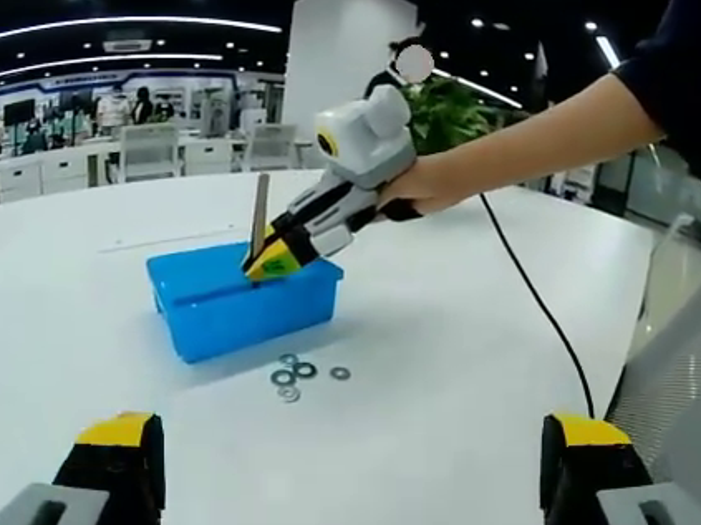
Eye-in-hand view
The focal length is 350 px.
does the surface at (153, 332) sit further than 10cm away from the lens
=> Yes.
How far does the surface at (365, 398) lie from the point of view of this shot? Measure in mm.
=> 246mm.
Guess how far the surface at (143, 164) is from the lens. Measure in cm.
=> 212.2cm.
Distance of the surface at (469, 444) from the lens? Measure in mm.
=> 205mm.
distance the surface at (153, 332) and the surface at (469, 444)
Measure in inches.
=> 11.1in.
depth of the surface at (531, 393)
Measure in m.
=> 0.255m.
